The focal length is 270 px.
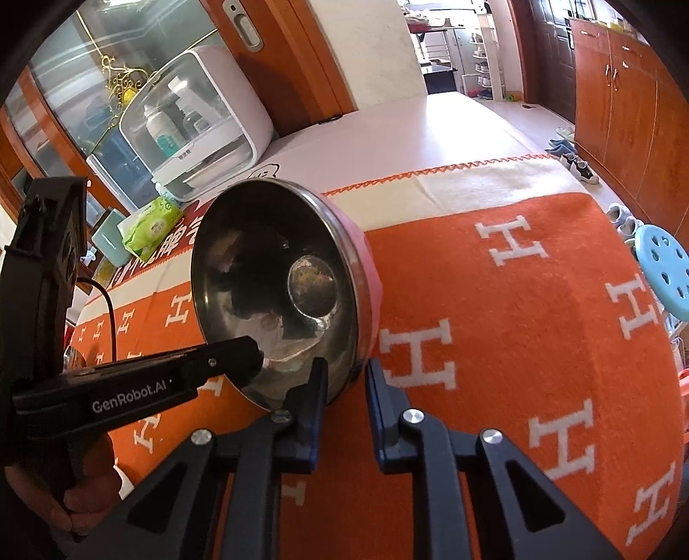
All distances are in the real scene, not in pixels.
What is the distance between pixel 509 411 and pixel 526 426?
1.4 cm

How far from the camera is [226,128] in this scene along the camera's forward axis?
13.79 inches

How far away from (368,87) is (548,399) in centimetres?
57.3

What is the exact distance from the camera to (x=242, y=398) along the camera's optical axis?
0.176 meters

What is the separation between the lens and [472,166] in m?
0.229

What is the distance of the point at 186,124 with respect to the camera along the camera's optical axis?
357 millimetres

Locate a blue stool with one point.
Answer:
(663, 267)

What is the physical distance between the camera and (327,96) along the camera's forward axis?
42.6 cm

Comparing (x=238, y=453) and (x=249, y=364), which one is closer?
(x=238, y=453)

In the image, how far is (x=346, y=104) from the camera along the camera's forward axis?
1.445ft

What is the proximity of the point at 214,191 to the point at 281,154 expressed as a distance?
156 mm

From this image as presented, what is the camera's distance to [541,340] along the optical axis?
12.5 centimetres

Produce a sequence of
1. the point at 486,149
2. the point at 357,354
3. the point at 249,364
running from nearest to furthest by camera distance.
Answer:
1. the point at 357,354
2. the point at 249,364
3. the point at 486,149

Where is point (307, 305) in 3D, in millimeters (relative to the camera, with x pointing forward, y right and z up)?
(164, -24, -5)

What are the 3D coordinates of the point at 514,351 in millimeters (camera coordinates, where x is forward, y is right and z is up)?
(129, 99, -32)

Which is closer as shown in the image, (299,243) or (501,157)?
(299,243)

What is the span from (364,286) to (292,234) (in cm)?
7.2

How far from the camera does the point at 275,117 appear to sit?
0.463 meters
